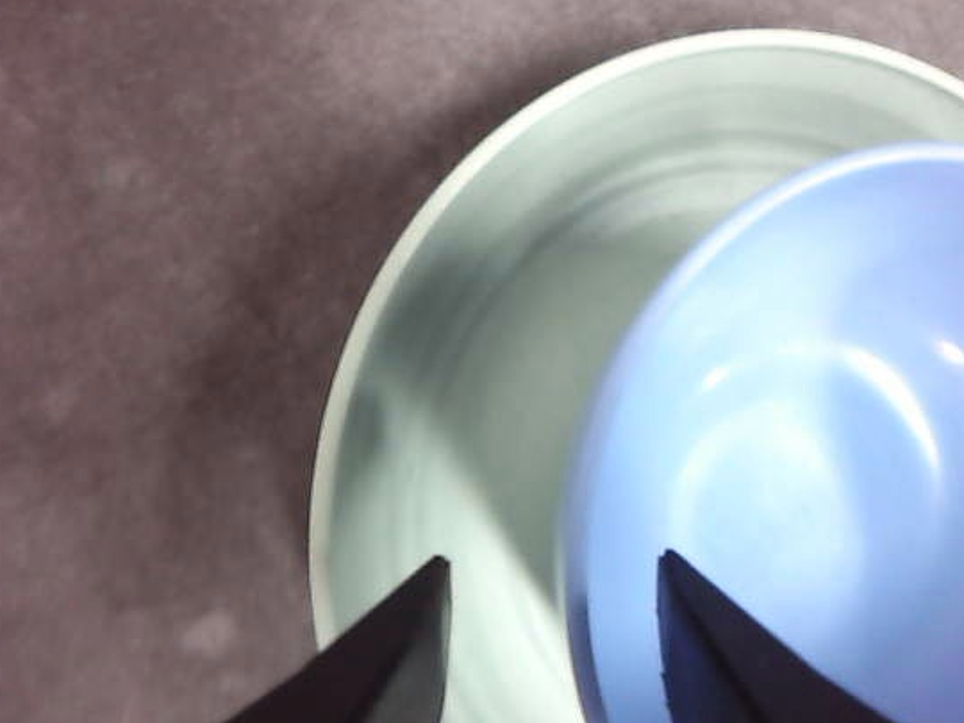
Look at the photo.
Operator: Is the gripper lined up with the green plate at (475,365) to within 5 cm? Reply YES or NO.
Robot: YES.
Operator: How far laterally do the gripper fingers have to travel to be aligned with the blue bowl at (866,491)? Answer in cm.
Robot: Right by 6.8 cm.
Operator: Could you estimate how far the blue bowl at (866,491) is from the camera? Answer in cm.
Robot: 18.2 cm.
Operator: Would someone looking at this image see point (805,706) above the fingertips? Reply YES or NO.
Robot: NO.
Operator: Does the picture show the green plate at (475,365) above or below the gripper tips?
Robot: Above.
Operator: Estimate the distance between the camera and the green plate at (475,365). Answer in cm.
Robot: 16.6 cm.
